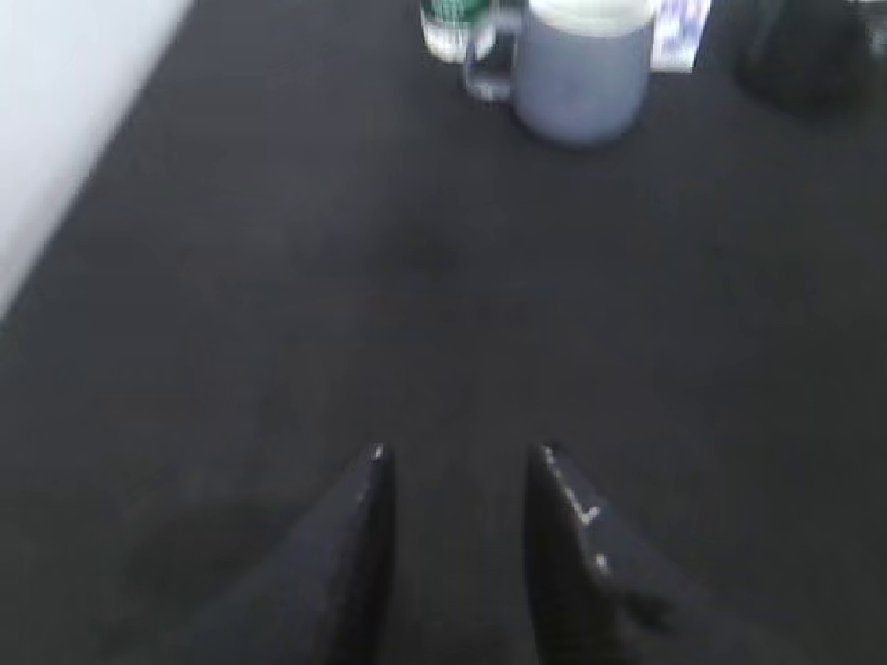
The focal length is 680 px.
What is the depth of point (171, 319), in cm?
36.1
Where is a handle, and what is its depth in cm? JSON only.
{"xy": [485, 86], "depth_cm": 49.8}
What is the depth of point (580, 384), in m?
0.34
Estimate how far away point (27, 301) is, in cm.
36.7
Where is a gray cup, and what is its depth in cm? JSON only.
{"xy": [574, 86], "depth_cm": 42.4}
